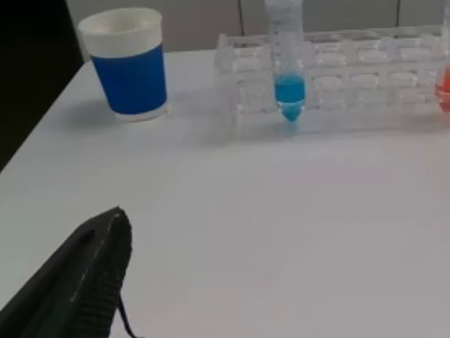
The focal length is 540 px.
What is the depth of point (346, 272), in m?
0.358
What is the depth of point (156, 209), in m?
0.423
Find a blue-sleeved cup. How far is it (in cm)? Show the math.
Location: (118, 32)
Edges: (119, 9), (126, 119)
Apparent size = sqrt((126 - 119)^2 + (119 - 9)^2) = 110 px
Physical size ≈ 10.8 cm
Depth = focal length * physical size / apparent size = 540 * 10.8 / 110 = 53.0 cm
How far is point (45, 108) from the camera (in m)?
2.361
